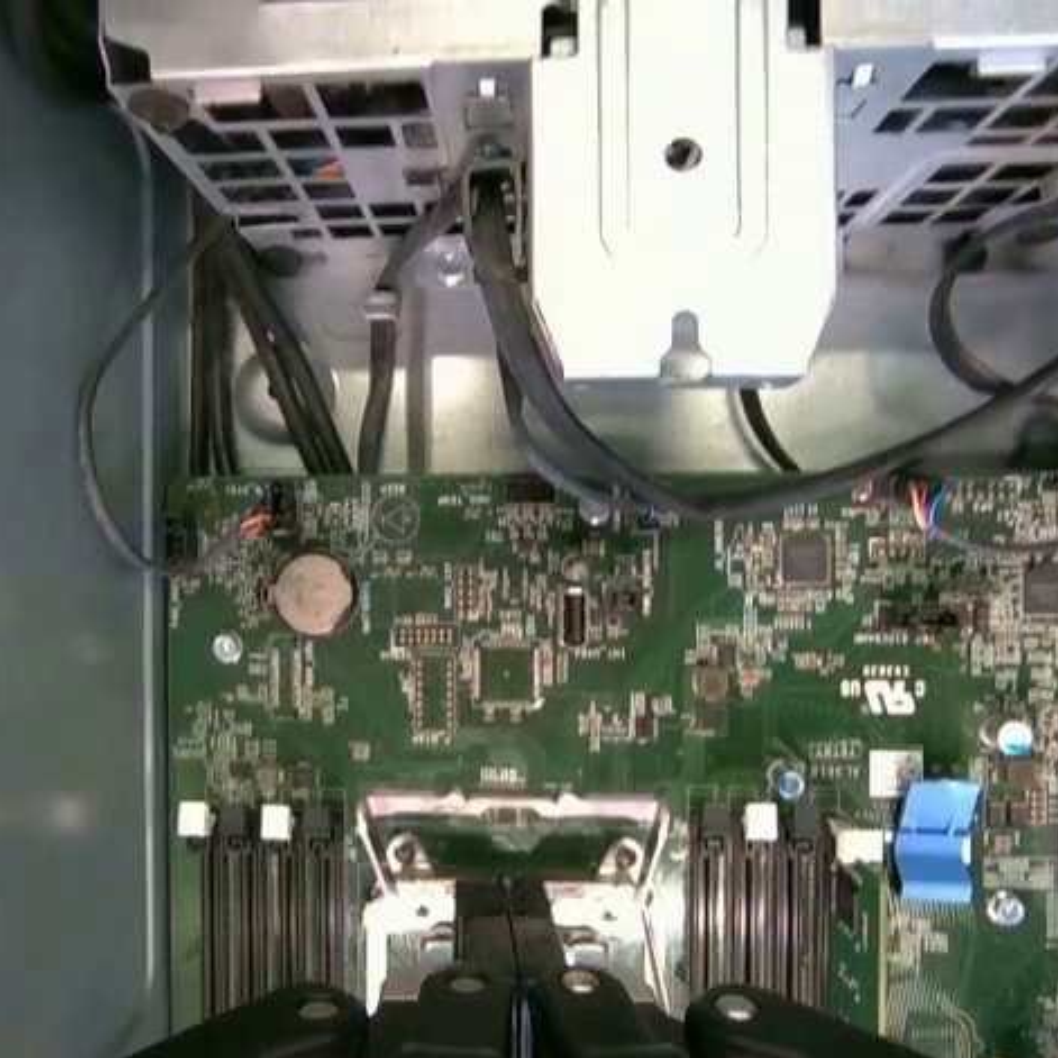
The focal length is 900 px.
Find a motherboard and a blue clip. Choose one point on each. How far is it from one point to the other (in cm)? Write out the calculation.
Motherboard: at (832, 758), depth ≈ 22.0 cm
Blue clip: at (937, 814), depth ≈ 21.3 cm
Difference across the image ≈ 2.6 cm
Depth difference = 22.0 - 21.3 = 0.7 cm
Distance = sqrt(difference across the image^2 + depth difference^2) = sqrt(2.6^2 + 0.7^2) = 2.7 cm
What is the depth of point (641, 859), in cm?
22.2
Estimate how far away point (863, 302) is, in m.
0.233
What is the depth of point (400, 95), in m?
0.158
